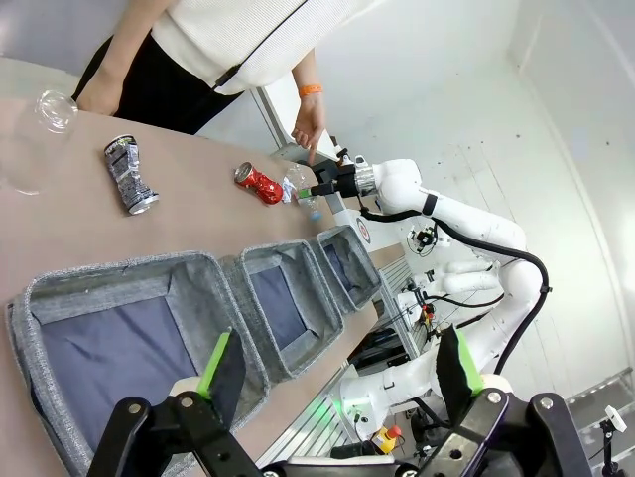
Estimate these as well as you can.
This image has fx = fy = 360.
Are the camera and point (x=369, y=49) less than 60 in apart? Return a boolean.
false

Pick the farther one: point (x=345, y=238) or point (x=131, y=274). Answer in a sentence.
Point (x=345, y=238) is more distant.

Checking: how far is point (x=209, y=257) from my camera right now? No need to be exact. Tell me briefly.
About 18 in from the camera.

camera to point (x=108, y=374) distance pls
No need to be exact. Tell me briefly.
Depth: 13 in.

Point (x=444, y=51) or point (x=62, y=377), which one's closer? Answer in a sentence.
It looks like point (x=62, y=377) is nearer.

